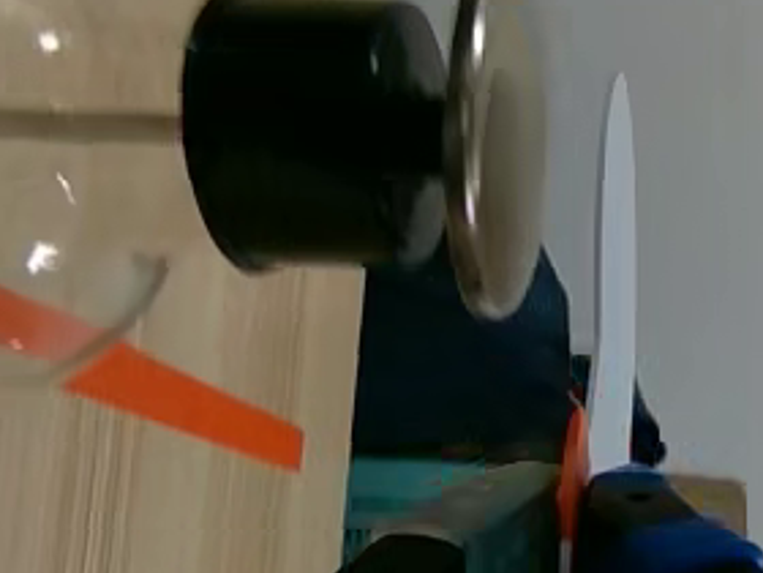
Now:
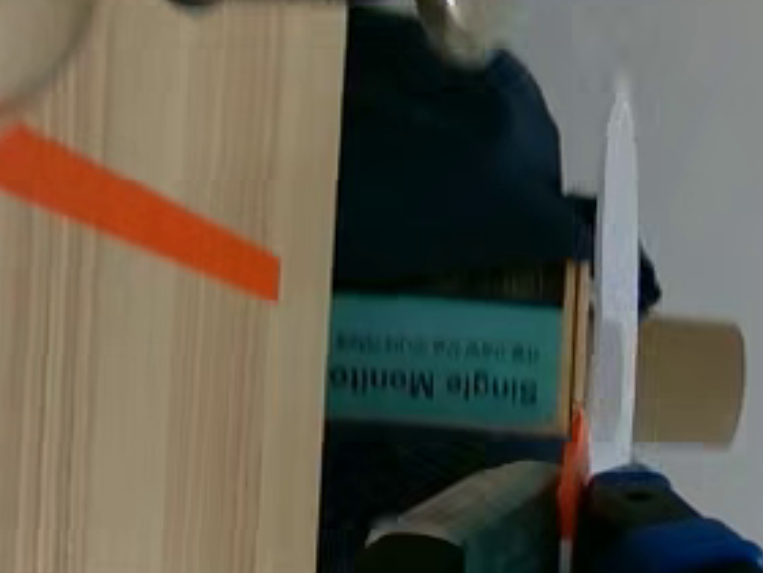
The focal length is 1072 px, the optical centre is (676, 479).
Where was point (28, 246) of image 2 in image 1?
[76, 436]
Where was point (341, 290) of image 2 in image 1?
[358, 456]
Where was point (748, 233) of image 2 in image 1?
[748, 386]
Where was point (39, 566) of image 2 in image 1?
out of view
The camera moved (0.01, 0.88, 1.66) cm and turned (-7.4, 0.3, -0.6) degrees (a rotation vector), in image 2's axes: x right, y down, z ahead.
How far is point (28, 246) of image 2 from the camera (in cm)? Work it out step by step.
In image 1: (76, 436)
Lens distortion: too large to triangulate
Estimated depth ≈ 28.2 cm
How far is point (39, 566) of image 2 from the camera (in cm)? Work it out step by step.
In image 1: out of view, so can't triangulate
Estimated depth ≈ 29.4 cm
